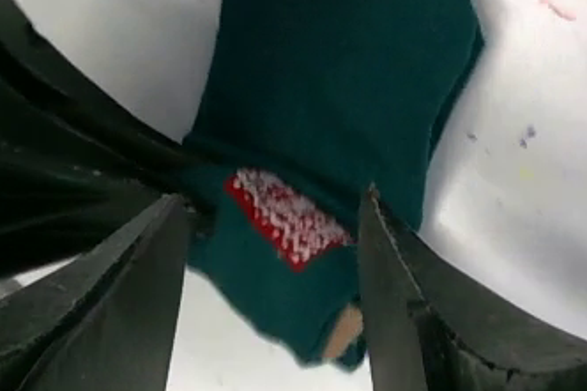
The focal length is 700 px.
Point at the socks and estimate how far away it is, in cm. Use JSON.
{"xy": [340, 69], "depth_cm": 21.3}
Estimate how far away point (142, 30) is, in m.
0.252
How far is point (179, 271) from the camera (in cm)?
14.2
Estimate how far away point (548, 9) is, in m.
0.194
